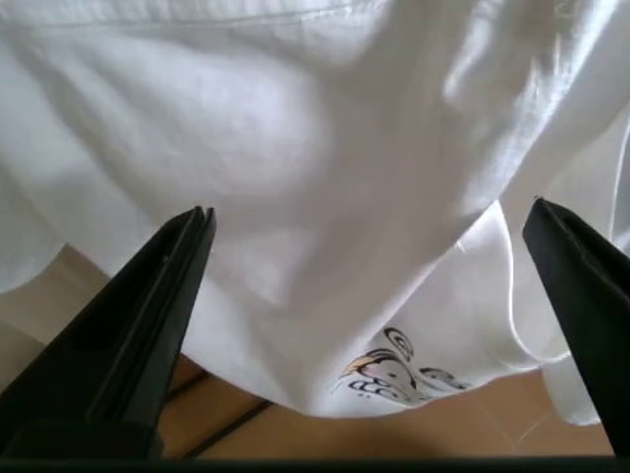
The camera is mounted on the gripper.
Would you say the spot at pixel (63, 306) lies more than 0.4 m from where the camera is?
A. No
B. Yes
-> B.
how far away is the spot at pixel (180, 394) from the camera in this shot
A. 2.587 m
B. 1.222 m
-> B.
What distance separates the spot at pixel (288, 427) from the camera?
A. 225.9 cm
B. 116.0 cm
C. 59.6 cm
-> B.
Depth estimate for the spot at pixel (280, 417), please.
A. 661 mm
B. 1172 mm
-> B.
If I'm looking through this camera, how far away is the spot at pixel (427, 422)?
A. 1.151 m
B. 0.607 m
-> A.
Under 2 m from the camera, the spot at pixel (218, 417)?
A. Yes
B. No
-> A.
